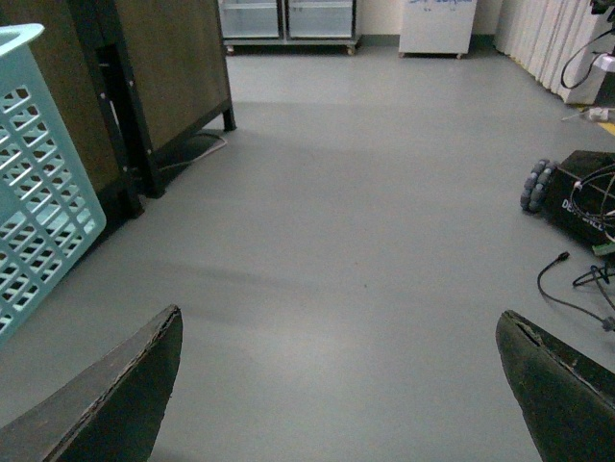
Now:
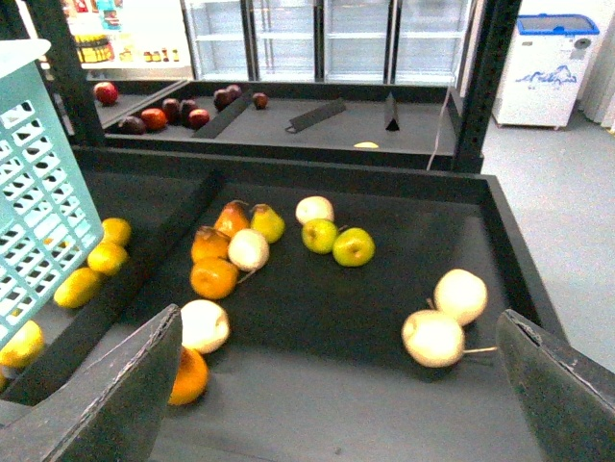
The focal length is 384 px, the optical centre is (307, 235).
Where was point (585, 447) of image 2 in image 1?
on the gripper
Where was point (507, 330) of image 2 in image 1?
on the gripper
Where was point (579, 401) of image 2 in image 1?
on the gripper
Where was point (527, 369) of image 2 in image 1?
on the gripper
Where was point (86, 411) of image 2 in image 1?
on the gripper
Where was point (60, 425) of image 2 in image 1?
on the gripper
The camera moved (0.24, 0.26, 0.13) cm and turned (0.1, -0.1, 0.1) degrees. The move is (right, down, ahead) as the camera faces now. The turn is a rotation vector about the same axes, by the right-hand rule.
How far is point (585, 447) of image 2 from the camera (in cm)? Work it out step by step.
Same point in image 1: it moves with the camera, so can't triangulate
Estimated depth ≈ 7.3 cm
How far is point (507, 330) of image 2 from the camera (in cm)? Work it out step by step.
Same point in image 1: it moves with the camera, so can't triangulate
Estimated depth ≈ 9.6 cm
